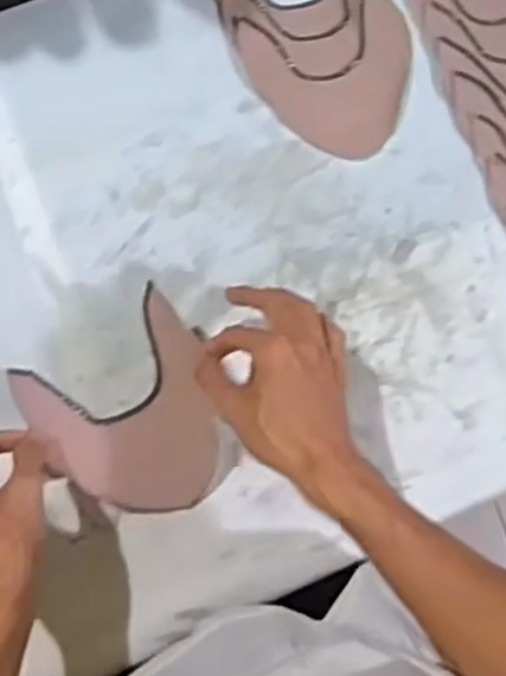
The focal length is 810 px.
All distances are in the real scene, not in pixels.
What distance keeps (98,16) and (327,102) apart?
9.51 inches

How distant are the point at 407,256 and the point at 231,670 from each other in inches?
14.47

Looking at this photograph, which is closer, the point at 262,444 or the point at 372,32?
the point at 262,444

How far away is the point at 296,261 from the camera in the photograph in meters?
0.730

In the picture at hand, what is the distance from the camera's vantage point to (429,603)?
49.1 centimetres

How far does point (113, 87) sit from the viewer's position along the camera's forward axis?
745 millimetres

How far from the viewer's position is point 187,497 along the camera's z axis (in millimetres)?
689

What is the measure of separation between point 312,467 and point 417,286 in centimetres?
25.9

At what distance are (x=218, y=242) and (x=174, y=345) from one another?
0.447 feet

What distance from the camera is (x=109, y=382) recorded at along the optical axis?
71.7 cm

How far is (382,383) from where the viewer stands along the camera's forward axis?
71.3cm

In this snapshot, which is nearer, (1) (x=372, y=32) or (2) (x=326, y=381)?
(2) (x=326, y=381)

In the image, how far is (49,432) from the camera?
2.105 ft

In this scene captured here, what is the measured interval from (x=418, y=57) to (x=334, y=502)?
0.449 metres

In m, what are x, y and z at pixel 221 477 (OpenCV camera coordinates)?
(-0.027, 0.110, 0.695)

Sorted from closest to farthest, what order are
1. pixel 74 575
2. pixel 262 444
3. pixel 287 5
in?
1. pixel 262 444
2. pixel 74 575
3. pixel 287 5

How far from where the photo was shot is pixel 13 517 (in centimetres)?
54.5

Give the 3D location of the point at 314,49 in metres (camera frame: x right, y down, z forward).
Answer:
(0.060, -0.279, 0.750)

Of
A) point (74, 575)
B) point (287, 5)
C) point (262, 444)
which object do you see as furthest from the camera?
point (287, 5)

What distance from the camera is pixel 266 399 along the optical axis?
1.820 feet

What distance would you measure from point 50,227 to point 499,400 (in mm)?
422

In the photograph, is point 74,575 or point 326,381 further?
point 74,575

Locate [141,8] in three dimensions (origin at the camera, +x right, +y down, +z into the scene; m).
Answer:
(-0.110, -0.323, 0.750)
